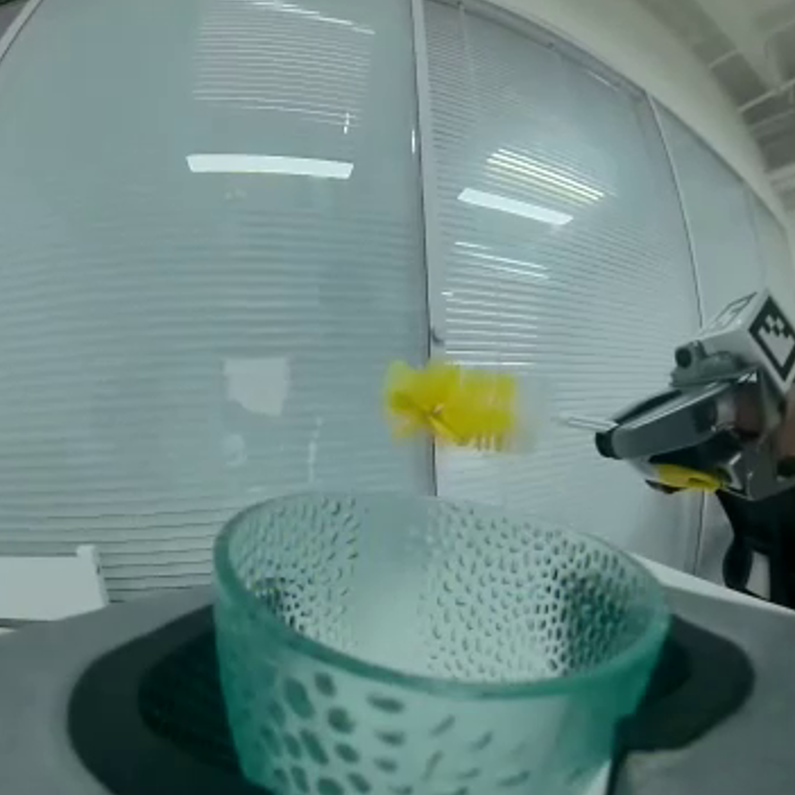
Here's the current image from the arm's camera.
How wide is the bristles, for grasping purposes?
6cm
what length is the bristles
9cm
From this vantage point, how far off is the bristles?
23cm
